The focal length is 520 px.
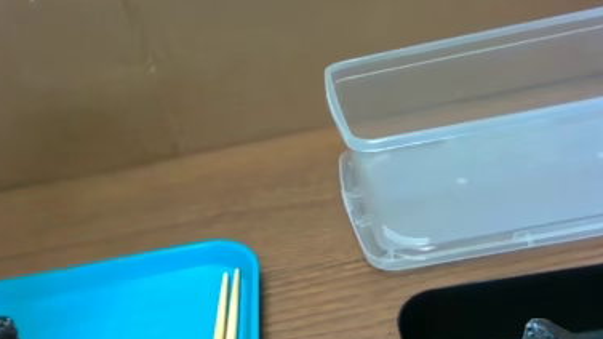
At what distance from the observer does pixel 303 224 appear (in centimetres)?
45.7

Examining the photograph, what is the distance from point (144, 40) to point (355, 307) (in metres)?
0.387

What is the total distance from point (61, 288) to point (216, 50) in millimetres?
302

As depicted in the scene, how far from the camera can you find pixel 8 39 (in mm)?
562

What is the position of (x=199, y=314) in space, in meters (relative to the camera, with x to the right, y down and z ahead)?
(-0.074, 0.104, 0.373)

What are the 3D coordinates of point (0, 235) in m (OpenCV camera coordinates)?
(-0.329, 0.073, 0.546)

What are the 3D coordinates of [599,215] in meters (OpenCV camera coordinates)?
(0.204, 0.031, 0.371)

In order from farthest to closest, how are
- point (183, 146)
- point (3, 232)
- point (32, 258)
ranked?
1. point (183, 146)
2. point (3, 232)
3. point (32, 258)

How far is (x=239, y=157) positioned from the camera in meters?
0.608

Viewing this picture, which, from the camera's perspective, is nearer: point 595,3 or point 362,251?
point 362,251

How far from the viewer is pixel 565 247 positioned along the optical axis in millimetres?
366

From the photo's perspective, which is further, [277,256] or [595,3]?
[595,3]

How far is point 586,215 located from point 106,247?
15.85 inches

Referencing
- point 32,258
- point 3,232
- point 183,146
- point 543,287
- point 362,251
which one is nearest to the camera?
point 543,287

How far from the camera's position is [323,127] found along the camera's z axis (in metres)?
0.634

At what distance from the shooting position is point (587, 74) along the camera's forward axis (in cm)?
50.6

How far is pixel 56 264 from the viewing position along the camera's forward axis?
47.5 centimetres

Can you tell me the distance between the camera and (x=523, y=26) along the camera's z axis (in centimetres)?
48.4

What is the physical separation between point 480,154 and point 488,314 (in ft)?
0.332

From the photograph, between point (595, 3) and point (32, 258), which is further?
point (595, 3)

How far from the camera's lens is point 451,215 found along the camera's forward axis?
0.369 metres

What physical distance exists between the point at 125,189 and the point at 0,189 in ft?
0.670

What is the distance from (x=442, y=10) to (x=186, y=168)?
0.340m
